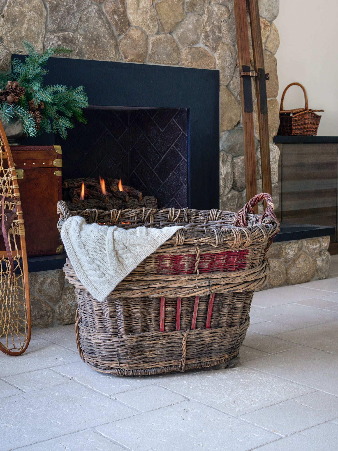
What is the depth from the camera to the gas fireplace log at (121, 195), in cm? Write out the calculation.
Opposite edges: (112, 192), (128, 199)
Real size across the view ≈ 10.7 cm
Apparent size = √((128 - 112)² + (199 - 192)²) = 17 px
Focal length ≈ 510 px
Depth = focal length · real size / apparent size = 510 · 10.7 / 17 = 321.0 cm
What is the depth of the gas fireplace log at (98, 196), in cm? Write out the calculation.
Opposite edges: (85, 189), (108, 198)
Real size across the view ≈ 15.2 cm
Apparent size = √((108 - 85)² + (198 - 189)²) = 25 px
Depth = focal length · real size / apparent size = 510 · 15.2 / 25 = 310.1 cm
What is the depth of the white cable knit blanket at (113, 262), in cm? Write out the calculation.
Opposite edges: (61, 228), (184, 227)
Real size across the view ≈ 40.0 cm
Apparent size = √((184 - 61)² + (228 - 227)²) = 123 px
Depth = focal length · real size / apparent size = 510 · 40.0 / 123 = 165.9 cm
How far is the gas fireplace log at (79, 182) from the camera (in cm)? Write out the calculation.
Opposite edges: (64, 183), (98, 181)
Real size across the view ≈ 20.6 cm
Apparent size = √((98 - 64)² + (183 - 181)²) = 34 px
Depth = focal length · real size / apparent size = 510 · 20.6 / 34 = 309.0 cm
